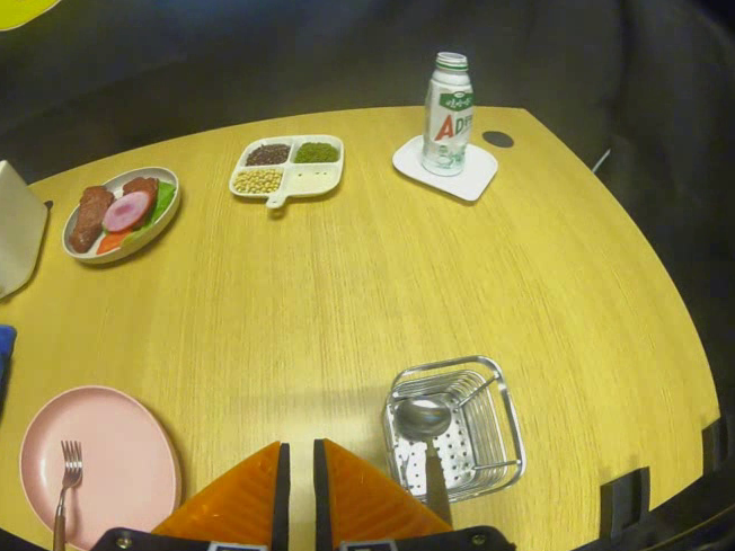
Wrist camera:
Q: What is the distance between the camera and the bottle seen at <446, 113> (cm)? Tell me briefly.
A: The bottle seen at <446, 113> sits about 45.6 cm away.
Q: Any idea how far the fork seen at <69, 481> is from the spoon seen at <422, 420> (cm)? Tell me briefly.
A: 35.9 cm
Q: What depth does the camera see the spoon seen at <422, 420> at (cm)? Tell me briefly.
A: The spoon seen at <422, 420> sits about 27.8 cm away.
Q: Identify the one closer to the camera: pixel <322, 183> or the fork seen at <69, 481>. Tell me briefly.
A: The fork seen at <69, 481>.
